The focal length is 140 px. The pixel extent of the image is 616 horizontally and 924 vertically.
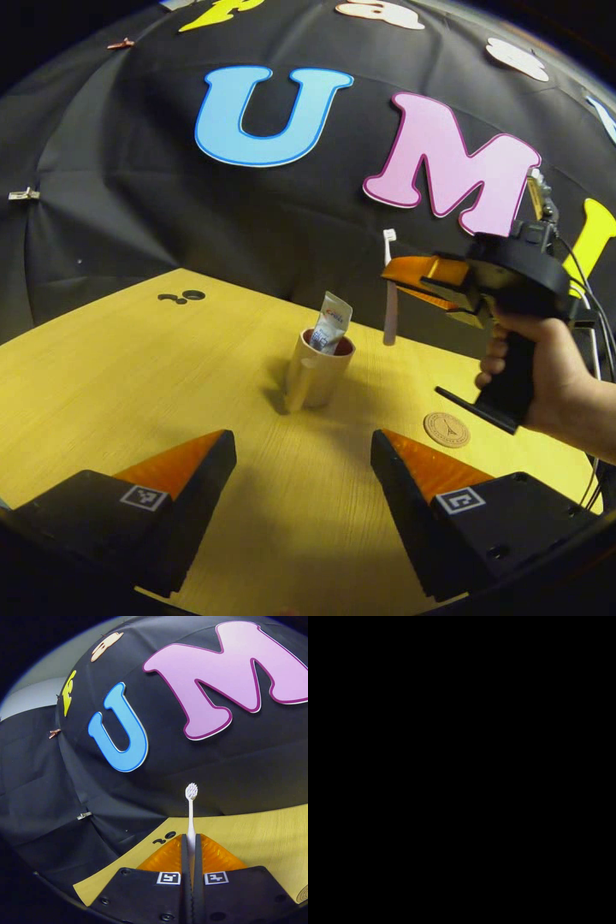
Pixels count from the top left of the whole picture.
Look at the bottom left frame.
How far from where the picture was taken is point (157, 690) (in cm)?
30.4

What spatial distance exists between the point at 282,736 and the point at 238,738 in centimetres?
9.9

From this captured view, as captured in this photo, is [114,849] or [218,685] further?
[114,849]

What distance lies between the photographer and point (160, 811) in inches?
24.96

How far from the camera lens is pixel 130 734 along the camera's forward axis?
430 millimetres

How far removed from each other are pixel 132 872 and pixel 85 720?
0.685 metres

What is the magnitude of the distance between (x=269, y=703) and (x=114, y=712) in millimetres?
443

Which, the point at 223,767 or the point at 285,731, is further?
the point at 223,767

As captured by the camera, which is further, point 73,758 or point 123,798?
point 73,758

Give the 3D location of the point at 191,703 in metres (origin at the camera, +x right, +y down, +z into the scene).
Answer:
(0.075, -0.168, 0.271)

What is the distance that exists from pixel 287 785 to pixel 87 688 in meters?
0.828

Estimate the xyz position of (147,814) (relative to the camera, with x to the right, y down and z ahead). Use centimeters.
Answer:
(-4.2, 25.8, 70.2)

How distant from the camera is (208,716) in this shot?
0.264m

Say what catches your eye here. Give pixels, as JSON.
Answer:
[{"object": "toothbrush", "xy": [191, 813]}]

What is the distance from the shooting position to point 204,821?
1.543 feet

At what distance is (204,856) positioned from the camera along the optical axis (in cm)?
8.7

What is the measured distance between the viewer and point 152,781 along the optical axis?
505mm

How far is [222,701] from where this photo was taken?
0.750ft
